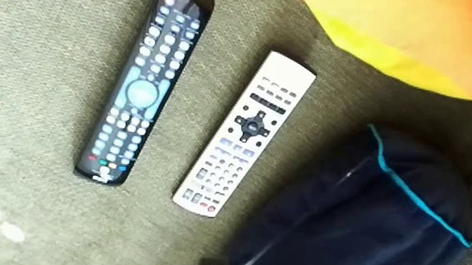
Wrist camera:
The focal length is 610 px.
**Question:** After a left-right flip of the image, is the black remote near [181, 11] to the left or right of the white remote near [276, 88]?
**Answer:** right

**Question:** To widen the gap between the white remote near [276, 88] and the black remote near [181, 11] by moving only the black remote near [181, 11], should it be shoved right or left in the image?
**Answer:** left

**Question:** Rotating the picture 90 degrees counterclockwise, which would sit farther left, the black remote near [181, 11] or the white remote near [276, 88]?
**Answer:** the black remote

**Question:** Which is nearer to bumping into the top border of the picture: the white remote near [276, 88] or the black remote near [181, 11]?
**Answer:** the black remote

